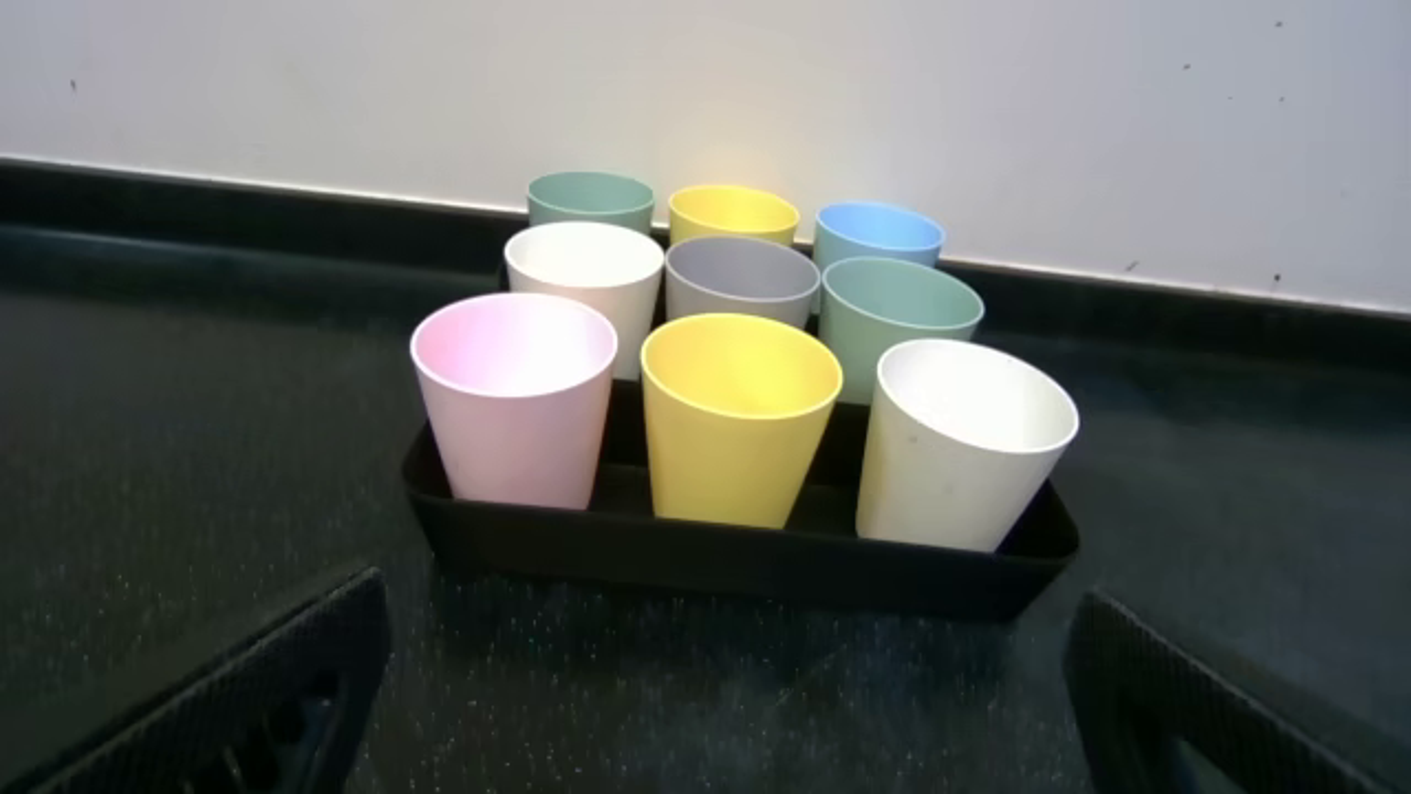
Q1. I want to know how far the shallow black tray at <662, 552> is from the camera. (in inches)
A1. Around 10.6 inches.

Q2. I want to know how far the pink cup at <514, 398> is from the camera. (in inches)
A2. Around 9.4 inches.

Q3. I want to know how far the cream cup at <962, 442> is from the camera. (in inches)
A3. Around 9.4 inches.

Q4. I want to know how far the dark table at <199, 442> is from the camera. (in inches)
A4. Around 13.1 inches.

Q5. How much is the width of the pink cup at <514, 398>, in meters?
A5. That'd be about 0.065 meters.

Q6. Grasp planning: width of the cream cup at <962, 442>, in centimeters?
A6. My estimate is 6.5 centimeters.

